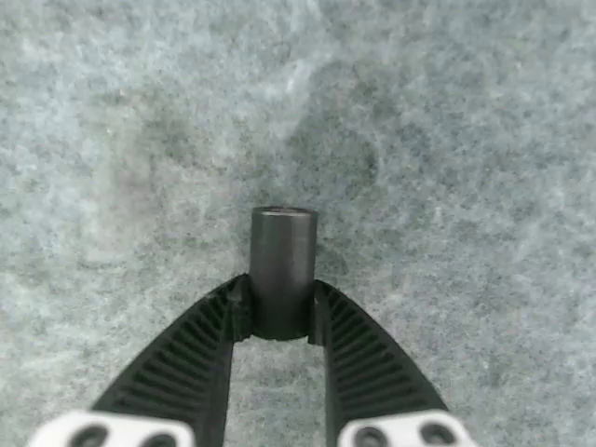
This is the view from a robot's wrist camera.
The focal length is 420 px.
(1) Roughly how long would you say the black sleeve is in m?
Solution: 0.04 meters
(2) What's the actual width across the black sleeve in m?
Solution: 0.02 meters
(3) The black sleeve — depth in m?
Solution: 0.11 meters
